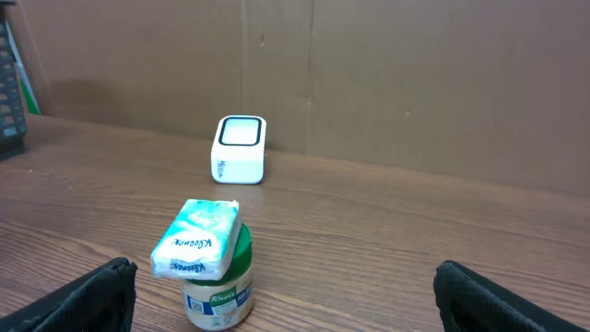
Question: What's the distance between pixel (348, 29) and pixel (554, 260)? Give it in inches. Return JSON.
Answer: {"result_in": 18.1}

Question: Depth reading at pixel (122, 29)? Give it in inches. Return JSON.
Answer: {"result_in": 27.1}

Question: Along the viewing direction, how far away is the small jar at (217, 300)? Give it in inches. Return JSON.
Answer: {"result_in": 9.8}

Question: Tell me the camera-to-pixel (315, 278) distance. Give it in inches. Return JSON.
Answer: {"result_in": 13.2}

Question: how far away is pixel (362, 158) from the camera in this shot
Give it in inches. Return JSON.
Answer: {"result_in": 24.8}

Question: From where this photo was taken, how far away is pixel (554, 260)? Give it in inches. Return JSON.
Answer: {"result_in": 14.8}

